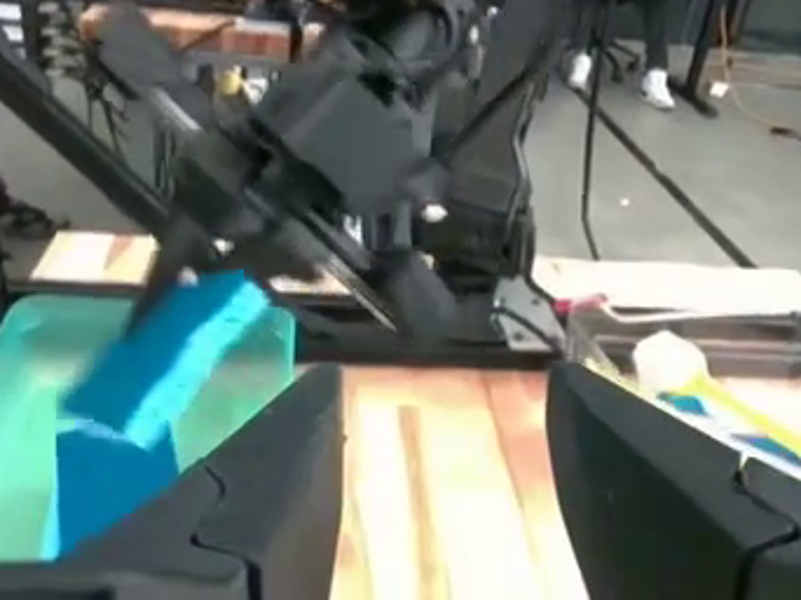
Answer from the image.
Relative to my fingertips, how far to the side is the sponge @ (x=179, y=373)?
Roughly 8.9 cm to the left.
tcp to the sponge @ (x=179, y=373) along the approach axis, how far
15.9 cm in the pointing direction.
